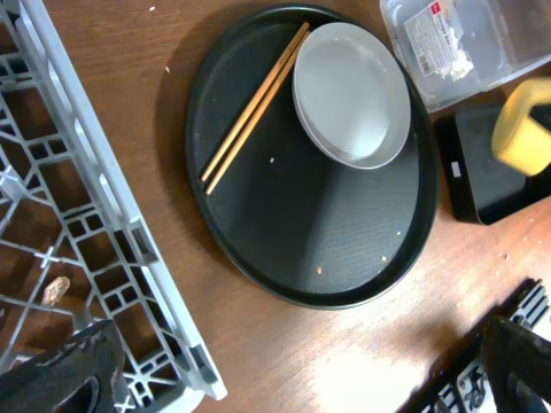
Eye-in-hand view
What is the depth value of pixel column 4, row 64?
a. 17.7 centimeters b. 30.3 centimeters
b
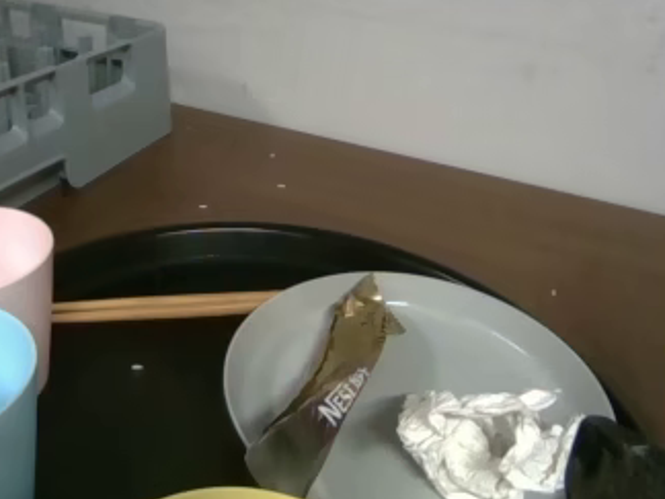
What is the depth value of pixel column 450, row 280?
a. 26.3 centimeters b. 43.0 centimeters
b
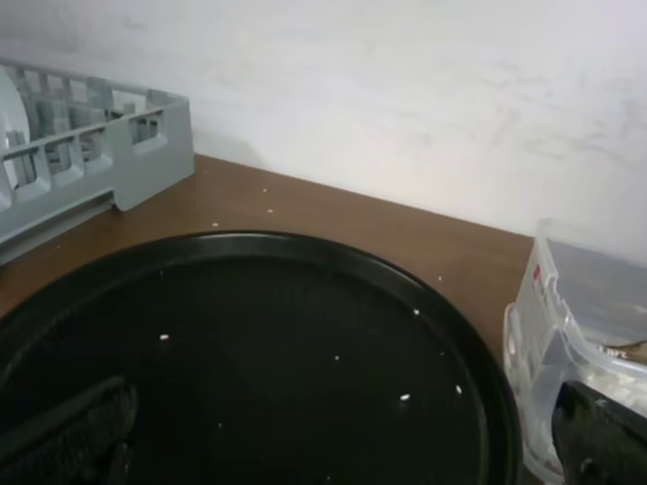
What is the depth value of pixel column 347, row 255?
a. 44.4 centimeters b. 69.8 centimeters
a
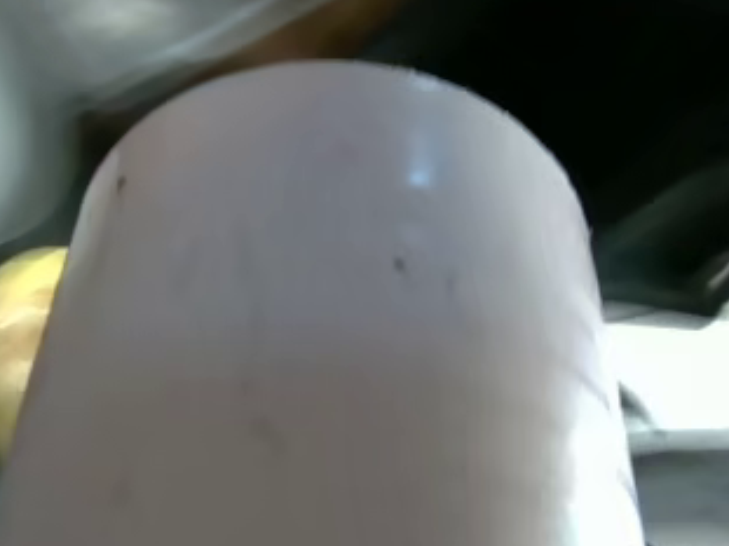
What is the depth value of pixel column 219, row 106?
a. 12.2 centimeters b. 8.0 centimeters
b
